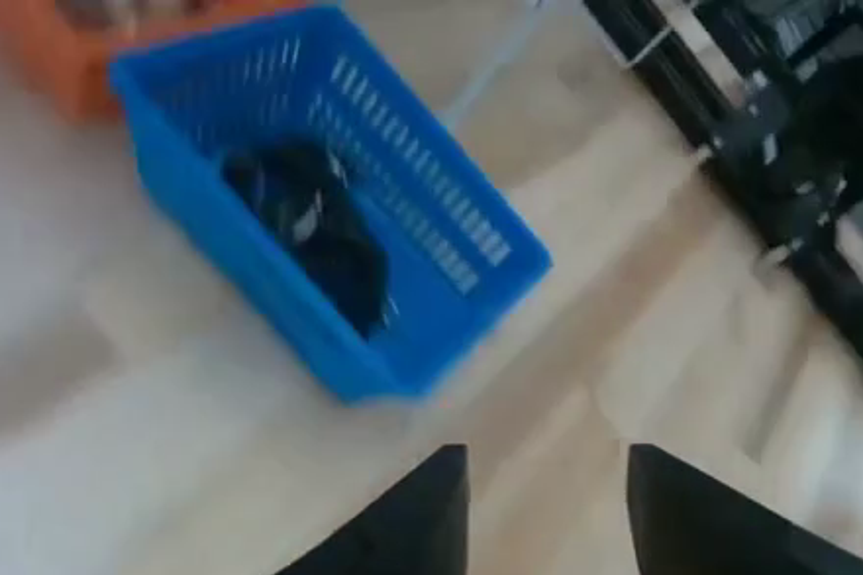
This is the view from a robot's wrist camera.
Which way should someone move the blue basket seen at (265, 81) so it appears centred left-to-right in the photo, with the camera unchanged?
right
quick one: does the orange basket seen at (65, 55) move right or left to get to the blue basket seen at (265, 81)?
right
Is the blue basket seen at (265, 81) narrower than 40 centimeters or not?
Yes.
